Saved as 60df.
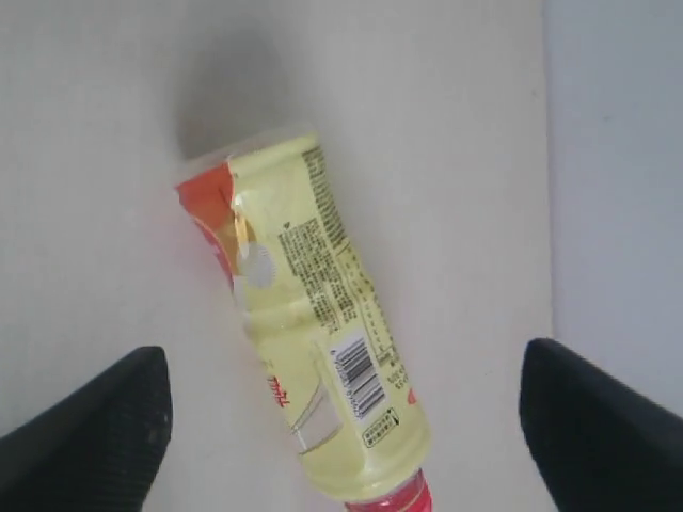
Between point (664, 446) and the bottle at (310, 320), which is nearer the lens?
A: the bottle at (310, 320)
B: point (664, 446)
B
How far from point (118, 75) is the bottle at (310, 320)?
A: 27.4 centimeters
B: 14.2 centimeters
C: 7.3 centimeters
B
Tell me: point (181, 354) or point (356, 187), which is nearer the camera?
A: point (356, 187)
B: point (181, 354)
B
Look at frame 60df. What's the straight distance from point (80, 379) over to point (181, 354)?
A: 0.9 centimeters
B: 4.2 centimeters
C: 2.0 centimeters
B
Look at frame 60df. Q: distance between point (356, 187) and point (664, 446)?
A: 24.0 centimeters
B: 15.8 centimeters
A
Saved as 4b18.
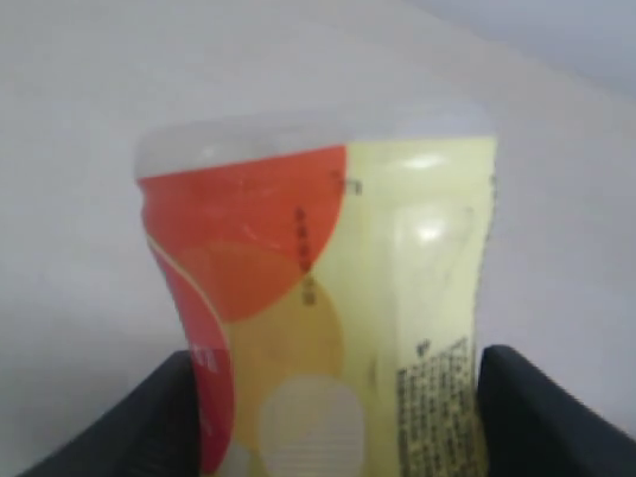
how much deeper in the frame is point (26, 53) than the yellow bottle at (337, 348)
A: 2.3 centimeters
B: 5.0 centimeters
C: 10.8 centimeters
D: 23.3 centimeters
D
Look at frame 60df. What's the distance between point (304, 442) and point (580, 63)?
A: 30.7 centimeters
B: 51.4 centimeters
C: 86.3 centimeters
A
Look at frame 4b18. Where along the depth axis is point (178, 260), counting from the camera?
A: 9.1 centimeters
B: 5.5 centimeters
A
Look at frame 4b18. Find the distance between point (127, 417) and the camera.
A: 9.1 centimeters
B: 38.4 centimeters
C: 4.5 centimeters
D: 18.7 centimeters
A
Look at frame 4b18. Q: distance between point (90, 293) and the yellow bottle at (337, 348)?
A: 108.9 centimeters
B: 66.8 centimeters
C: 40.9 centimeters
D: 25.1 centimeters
D
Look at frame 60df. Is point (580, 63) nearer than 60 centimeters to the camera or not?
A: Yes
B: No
A
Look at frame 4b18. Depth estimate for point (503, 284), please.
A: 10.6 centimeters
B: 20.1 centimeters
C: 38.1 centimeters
C
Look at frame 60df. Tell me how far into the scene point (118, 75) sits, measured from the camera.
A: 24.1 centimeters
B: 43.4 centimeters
A
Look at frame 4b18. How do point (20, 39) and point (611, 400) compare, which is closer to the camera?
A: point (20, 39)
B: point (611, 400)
A
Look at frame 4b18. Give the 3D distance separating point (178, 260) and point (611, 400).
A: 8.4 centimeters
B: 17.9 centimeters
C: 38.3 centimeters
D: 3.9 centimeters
C
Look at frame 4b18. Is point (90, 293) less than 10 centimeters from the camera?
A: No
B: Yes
A
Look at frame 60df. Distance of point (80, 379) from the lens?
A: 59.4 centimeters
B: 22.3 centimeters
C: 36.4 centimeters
B
